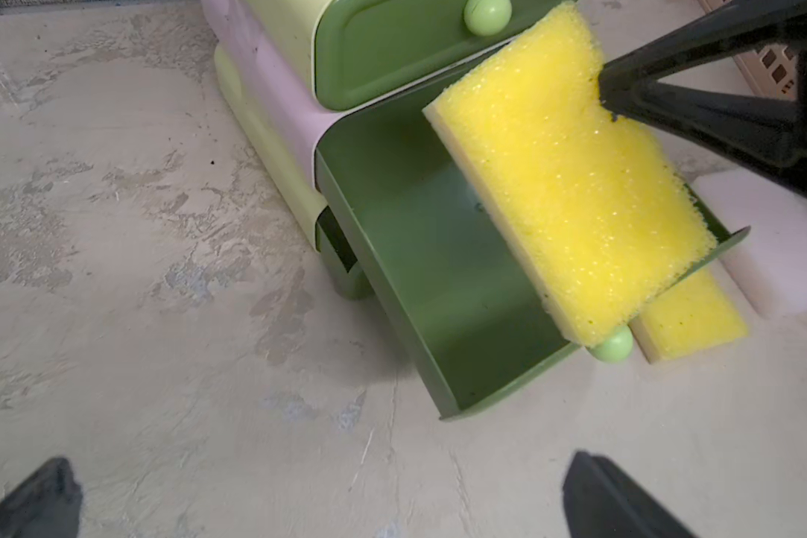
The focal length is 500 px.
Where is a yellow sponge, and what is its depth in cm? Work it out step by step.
Location: (566, 184)
Endpoints: (496, 54), (649, 299)
Apparent size = √((649 − 496)² + (299 − 54)²) = 289 px
True size ≈ 10.8 cm
Depth = focal length × true size ÷ apparent size = 500 × 10.8 ÷ 289 = 18.7 cm
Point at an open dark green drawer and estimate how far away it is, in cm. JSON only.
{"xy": [419, 247], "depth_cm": 31.4}
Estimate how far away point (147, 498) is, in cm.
30.9
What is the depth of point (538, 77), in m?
0.20
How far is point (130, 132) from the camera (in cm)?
47.6
